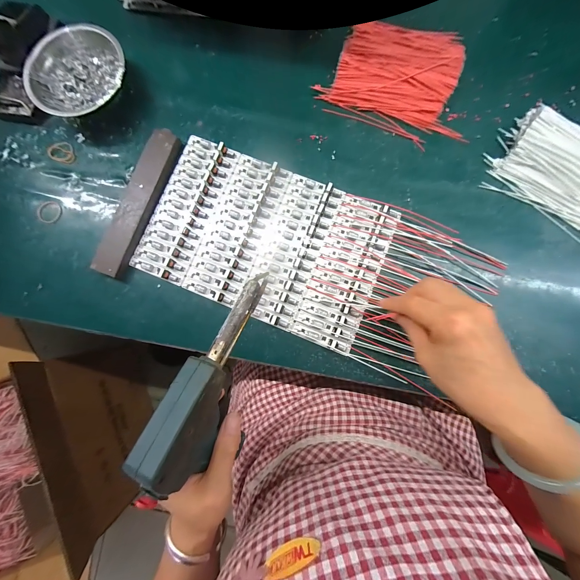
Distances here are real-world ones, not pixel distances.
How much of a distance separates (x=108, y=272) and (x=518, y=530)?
46.1cm

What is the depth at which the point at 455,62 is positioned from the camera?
308 mm

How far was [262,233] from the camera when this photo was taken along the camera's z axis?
321 millimetres

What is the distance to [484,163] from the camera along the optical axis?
32.1 centimetres

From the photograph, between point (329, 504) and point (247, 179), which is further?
point (247, 179)

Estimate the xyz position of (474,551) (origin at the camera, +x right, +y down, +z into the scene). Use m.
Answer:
(0.123, 0.174, 0.165)

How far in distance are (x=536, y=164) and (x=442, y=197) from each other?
0.371ft

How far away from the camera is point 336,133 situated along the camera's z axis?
32.9cm

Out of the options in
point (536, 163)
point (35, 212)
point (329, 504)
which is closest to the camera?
point (329, 504)

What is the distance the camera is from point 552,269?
306mm

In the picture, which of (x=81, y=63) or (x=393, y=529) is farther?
(x=81, y=63)

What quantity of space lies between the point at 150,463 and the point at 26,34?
521 millimetres

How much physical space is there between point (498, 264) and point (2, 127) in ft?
2.25

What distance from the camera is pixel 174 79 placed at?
33.9 centimetres

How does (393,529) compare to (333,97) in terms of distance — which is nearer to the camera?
(393,529)

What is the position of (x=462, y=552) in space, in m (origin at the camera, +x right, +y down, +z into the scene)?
(0.115, 0.174, 0.164)

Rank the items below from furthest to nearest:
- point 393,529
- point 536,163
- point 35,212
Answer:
point 35,212, point 536,163, point 393,529

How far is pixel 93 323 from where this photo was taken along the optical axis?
0.31 m

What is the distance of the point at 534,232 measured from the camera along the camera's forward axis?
1.025 ft

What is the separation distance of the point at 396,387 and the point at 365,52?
16.59 inches

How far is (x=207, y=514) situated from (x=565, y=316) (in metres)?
0.42

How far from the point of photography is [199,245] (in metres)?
0.32

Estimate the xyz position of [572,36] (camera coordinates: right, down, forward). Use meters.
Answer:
(0.374, -0.335, 0.327)
